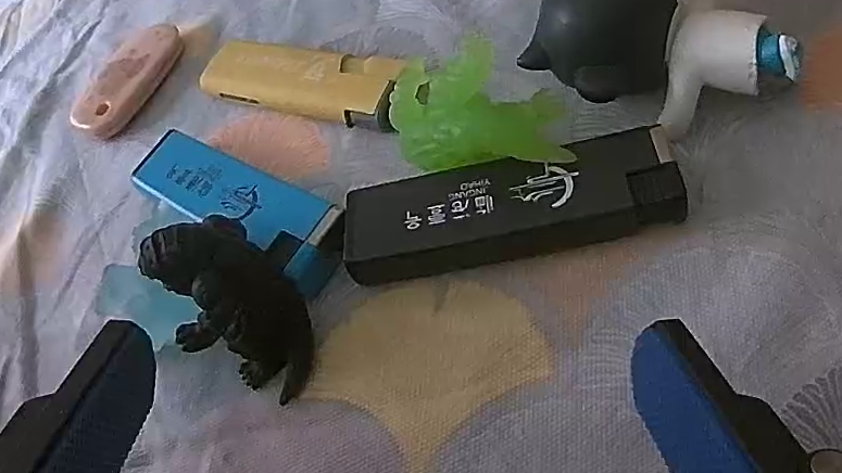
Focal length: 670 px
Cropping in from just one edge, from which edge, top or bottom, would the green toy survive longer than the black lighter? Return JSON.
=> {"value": "bottom"}
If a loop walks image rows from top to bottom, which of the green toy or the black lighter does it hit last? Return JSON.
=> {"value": "the black lighter"}
